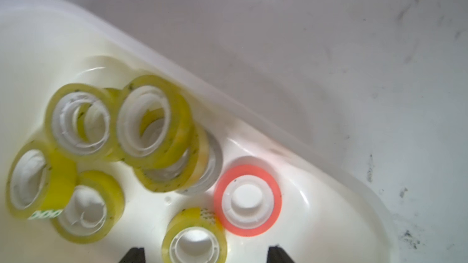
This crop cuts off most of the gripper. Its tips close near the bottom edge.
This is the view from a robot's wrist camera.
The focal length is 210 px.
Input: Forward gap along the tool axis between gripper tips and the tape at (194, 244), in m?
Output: 0.054 m
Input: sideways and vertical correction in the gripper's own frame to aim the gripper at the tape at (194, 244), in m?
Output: left: 0.009 m, down: 0.061 m
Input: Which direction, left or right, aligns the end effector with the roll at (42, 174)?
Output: left
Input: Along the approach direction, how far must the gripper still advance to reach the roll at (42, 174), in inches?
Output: 2.4 in
